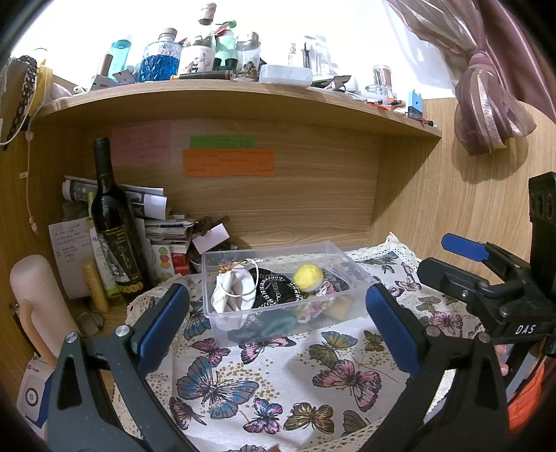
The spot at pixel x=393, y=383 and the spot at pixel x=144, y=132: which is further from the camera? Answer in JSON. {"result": "spot at pixel x=144, y=132"}
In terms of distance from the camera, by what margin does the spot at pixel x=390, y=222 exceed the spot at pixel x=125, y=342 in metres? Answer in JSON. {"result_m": 0.485}
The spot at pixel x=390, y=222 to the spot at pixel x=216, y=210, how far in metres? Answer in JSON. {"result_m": 0.461}
